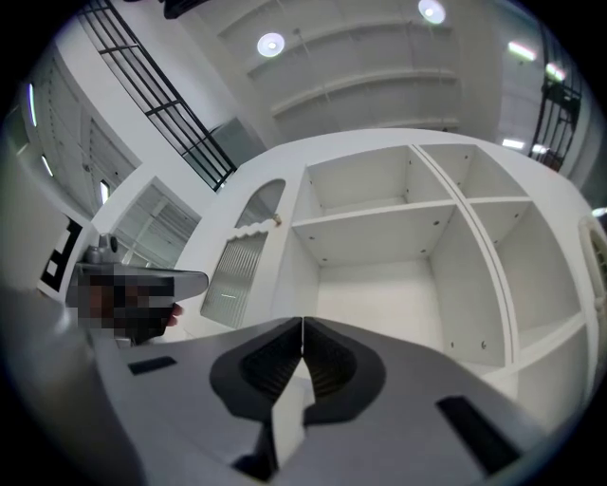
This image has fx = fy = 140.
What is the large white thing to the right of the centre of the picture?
It is a white cabinet with empty open compartments.
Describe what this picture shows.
A wide fisheye view from a gripper shows a white cabinet with empty open compartments in a bright room with ceiling lights, with part of a hand and a device at the left.
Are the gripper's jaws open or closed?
The gripper's black jaws look closed, with their tips together.
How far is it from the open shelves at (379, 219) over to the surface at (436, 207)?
About 12.7cm.
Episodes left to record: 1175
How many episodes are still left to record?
There are 1175 episodes left to record.
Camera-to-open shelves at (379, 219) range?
The depth is 29.2cm.
